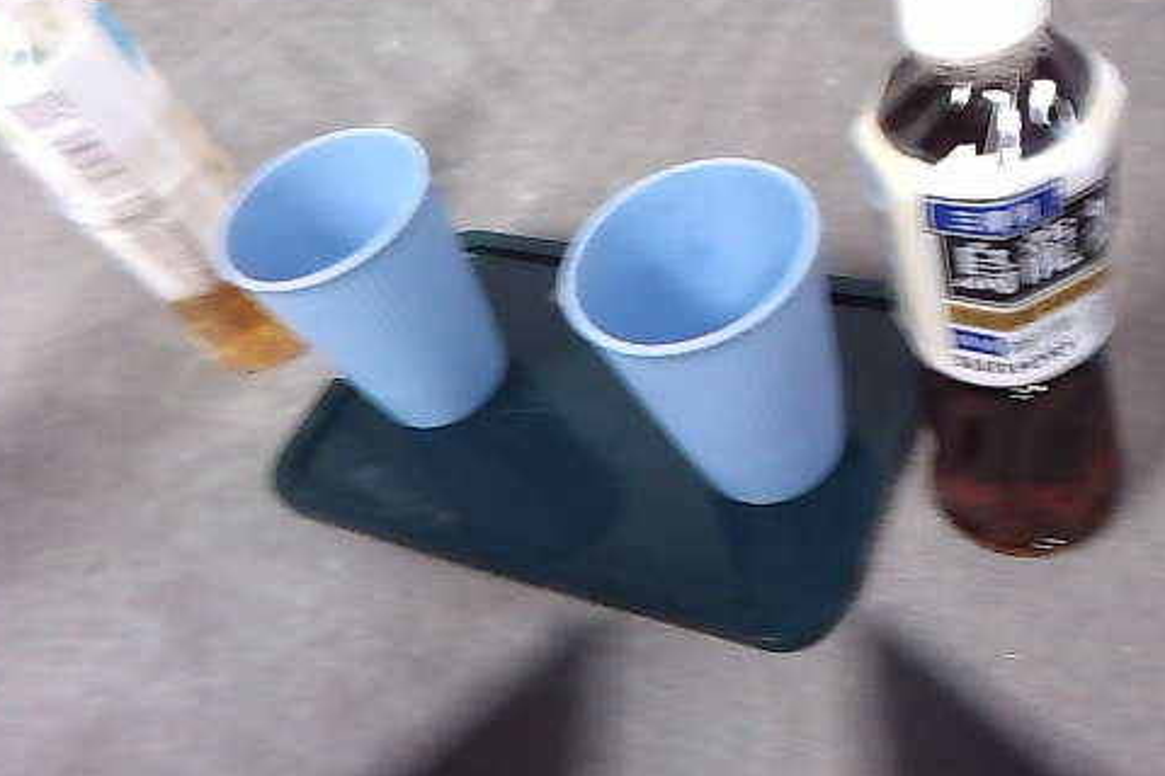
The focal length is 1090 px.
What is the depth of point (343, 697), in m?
0.392
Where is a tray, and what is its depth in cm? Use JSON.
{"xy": [554, 488], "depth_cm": 41.9}
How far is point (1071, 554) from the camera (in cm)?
35.5
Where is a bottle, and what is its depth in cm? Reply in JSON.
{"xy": [986, 137], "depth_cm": 23.8}
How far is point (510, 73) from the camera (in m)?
0.595
